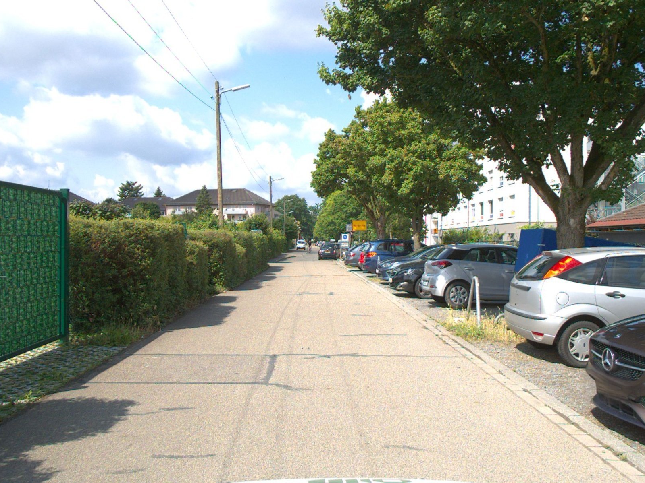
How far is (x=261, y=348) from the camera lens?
30.1 ft

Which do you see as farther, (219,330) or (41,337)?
(219,330)

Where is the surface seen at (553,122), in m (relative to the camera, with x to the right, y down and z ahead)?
(3.67, -1.80, 10.32)

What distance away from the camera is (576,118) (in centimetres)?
968

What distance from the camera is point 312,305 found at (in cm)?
1559

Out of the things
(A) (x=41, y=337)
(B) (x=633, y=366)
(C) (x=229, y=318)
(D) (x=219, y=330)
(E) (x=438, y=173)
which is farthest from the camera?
(E) (x=438, y=173)

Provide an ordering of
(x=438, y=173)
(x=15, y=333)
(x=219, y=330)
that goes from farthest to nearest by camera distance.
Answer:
1. (x=438, y=173)
2. (x=219, y=330)
3. (x=15, y=333)

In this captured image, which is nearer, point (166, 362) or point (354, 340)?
point (166, 362)

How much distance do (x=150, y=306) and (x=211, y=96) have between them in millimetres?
16346

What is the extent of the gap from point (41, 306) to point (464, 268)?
9670 millimetres

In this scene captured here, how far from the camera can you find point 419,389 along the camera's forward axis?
6792 millimetres

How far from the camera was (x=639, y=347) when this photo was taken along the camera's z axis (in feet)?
16.7

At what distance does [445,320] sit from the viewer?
39.7 ft

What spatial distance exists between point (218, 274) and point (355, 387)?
42.8ft

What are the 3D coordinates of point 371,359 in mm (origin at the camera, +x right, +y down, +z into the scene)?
(641, 1476, 8523)

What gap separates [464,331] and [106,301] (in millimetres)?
5736

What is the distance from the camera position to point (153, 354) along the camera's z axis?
8638 millimetres

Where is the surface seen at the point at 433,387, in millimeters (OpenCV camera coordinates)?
(1175, 1467, 6885)

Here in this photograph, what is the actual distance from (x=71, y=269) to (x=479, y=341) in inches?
245

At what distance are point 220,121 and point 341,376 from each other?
19.9 meters

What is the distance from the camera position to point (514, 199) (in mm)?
56394

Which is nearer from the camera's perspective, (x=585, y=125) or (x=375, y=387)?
(x=375, y=387)

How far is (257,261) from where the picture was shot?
98.9 ft
